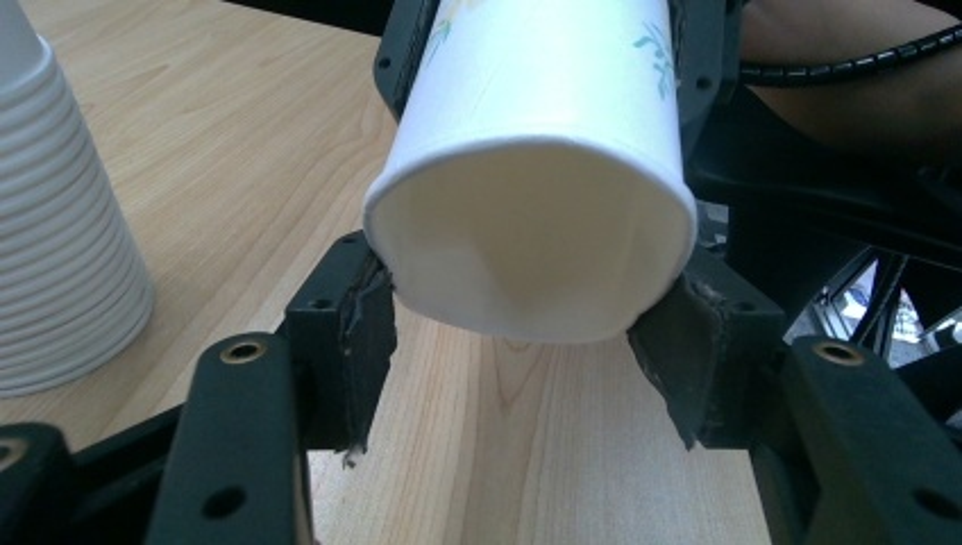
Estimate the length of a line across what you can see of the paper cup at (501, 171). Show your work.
Physical size ≈ 4.5 cm
Opposite edges: (384, 171), (681, 171)
Size in pixels = 681 - 384 = 297 px
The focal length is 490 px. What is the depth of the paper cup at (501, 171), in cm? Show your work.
Distance = focal length × physical size / size in pixels = 490 × 4.5 / 297 = 7.4 cm
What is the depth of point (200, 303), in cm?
20.6
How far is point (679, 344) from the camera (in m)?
0.09
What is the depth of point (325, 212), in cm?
26.4
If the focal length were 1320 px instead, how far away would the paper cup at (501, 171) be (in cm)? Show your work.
Distance = focal length × physical size / size in pixels = 1320 × 4.5 / 297 = 20.0 cm
